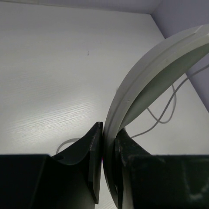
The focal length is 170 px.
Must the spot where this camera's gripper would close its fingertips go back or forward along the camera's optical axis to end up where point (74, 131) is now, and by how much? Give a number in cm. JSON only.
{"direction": "forward", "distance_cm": 26.8}

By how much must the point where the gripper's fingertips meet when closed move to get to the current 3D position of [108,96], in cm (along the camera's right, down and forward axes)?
(0.9, -4.1, 35.6)

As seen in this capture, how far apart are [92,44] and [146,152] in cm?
53.3

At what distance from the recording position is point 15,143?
1.161ft

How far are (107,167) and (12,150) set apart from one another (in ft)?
0.990

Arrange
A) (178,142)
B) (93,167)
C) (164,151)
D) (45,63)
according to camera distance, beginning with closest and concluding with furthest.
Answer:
(93,167) → (45,63) → (164,151) → (178,142)

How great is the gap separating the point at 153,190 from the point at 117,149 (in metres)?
0.059

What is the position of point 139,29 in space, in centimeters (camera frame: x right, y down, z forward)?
(15.3, -32.2, 72.7)

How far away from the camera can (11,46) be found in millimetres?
436

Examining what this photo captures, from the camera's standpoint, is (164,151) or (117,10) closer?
(164,151)

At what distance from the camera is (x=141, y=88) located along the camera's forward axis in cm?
9.8

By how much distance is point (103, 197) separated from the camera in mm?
384

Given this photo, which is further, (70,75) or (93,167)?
(70,75)

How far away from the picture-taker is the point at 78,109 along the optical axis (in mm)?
446

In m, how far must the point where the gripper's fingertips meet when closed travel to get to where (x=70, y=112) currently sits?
0.297

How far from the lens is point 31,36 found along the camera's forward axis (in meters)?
0.475

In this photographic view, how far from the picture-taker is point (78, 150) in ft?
0.286

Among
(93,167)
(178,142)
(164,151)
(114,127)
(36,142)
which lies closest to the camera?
(93,167)

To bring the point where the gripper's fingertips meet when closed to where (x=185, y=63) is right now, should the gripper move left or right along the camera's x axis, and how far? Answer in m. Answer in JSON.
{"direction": "right", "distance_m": 0.050}

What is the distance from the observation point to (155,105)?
0.577 metres

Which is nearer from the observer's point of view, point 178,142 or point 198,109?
point 178,142

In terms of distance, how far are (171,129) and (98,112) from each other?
275 millimetres

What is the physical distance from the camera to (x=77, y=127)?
424 millimetres

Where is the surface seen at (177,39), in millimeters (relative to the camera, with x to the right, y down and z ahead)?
(43, -38, 97)

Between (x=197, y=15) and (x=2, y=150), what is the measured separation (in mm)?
810

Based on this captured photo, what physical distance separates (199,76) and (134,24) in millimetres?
366

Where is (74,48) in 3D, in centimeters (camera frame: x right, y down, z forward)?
(-9.0, -17.1, 52.5)
